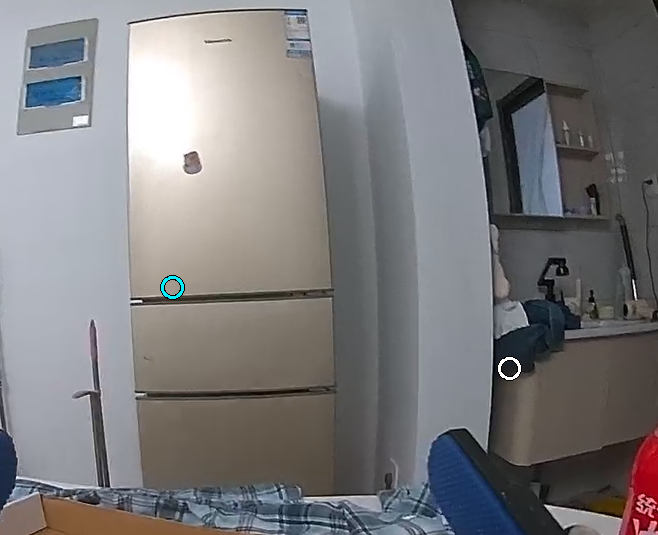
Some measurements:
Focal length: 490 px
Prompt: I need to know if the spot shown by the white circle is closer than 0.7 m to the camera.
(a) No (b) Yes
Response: (a) No

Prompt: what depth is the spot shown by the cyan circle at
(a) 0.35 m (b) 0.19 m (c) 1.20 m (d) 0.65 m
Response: (c) 1.20 m

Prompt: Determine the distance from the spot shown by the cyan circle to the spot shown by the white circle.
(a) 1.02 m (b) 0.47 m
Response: (a) 1.02 m

